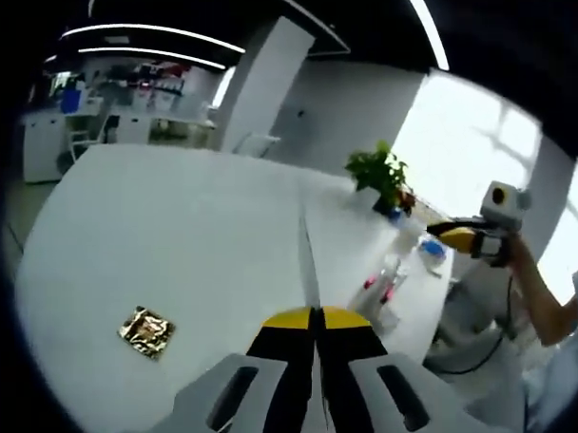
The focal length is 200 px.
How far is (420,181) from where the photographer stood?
1882mm

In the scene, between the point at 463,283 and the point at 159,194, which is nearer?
the point at 159,194

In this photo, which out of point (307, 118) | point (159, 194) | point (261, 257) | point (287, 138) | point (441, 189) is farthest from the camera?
point (287, 138)

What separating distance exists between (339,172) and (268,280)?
246.9cm

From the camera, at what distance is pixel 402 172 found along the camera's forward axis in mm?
912

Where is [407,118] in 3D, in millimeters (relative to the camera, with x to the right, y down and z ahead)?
(1395, -1210, 1915)

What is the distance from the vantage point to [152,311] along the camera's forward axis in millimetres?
203

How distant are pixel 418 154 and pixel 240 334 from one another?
2404mm

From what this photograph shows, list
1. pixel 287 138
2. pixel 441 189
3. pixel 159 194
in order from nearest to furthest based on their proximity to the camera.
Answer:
1. pixel 159 194
2. pixel 441 189
3. pixel 287 138

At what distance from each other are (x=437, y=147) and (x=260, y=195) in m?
2.133

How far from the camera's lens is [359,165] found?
989 mm

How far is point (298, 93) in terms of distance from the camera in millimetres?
2836

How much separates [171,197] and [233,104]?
7.465ft

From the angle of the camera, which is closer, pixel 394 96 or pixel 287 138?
pixel 394 96

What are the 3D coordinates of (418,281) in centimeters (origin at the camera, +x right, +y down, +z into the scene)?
(41.2, 21.0, 52.5)

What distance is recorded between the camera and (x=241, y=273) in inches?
13.38

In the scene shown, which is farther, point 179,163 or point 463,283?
point 463,283

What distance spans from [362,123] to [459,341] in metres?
2.554

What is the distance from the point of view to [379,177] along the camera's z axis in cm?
93.6

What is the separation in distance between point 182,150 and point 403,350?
1.081m

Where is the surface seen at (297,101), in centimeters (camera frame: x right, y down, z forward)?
(9.1, -186.1, 287.0)

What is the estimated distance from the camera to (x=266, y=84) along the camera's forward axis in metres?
2.216

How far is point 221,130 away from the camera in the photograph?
2.441 m
